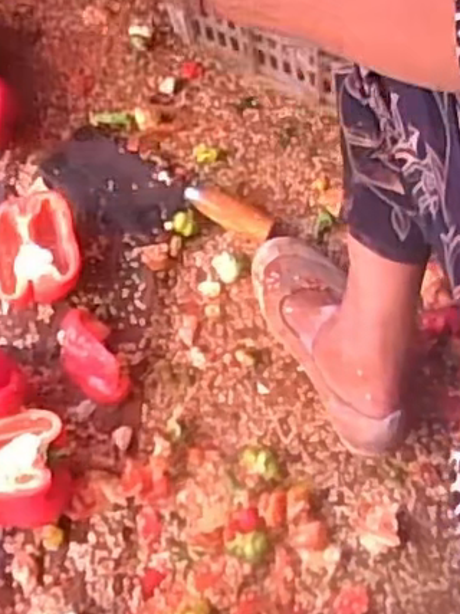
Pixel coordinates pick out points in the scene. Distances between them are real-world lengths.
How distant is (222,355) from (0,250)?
0.25 meters

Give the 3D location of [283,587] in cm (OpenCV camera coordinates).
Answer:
(4.9, 24.1, 75.5)

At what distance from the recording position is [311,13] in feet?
1.49

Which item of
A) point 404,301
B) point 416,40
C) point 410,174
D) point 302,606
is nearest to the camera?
point 416,40

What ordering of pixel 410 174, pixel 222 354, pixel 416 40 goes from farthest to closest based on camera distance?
pixel 222 354 → pixel 410 174 → pixel 416 40

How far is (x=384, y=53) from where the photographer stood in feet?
1.50

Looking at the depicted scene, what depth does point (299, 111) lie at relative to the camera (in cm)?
93.9

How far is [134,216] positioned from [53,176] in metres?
0.10

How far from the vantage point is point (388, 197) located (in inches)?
23.70

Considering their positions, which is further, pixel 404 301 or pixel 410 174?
pixel 404 301

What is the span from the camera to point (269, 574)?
2.489 ft

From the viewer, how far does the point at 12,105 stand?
957mm

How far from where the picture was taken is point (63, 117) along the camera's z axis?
0.97 metres

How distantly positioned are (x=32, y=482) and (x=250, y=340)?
0.24m

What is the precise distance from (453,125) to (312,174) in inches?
15.41

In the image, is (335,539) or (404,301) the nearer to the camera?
(404,301)

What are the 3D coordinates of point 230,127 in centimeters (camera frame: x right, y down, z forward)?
(0.2, -20.5, 94.7)

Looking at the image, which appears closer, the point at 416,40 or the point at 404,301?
the point at 416,40

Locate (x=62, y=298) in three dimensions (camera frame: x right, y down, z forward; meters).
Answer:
(-0.165, -0.011, 0.861)

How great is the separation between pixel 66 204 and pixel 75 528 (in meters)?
0.31

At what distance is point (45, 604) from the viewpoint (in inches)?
29.98

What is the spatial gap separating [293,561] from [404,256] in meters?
0.30

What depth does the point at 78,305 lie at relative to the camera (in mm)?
861
